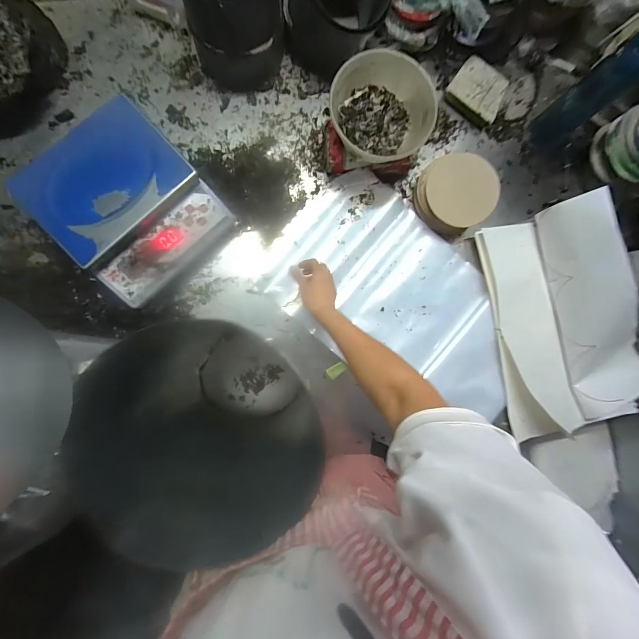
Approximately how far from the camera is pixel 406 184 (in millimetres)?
777

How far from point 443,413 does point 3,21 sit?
99.2 centimetres

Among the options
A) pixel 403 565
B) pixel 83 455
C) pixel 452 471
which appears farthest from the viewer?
pixel 83 455

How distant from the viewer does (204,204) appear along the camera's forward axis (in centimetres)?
66.5

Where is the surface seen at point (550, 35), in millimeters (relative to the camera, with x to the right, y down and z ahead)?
(541, -665, 780)

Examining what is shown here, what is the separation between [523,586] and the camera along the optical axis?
0.582ft

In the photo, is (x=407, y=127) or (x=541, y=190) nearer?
(x=407, y=127)

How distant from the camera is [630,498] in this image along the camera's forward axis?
992 mm

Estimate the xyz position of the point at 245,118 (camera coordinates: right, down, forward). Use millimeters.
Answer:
(-166, -450, 747)

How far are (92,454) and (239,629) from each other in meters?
0.262

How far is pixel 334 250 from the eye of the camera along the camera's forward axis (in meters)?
0.743

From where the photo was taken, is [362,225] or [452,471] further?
[362,225]

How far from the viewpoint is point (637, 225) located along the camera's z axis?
0.760 meters

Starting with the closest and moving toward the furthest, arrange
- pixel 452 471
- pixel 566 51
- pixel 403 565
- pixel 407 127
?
pixel 403 565, pixel 452 471, pixel 407 127, pixel 566 51

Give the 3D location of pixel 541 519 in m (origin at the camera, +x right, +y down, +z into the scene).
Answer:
(0.137, 0.124, 0.207)

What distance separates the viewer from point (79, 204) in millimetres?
608

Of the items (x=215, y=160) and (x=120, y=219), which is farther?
(x=215, y=160)

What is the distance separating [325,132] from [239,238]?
0.969 feet

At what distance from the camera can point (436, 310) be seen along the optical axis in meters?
0.758

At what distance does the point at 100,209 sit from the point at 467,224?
2.542 feet

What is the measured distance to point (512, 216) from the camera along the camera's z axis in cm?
79.7

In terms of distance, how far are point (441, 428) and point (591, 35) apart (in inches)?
39.48

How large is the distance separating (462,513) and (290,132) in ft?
2.575
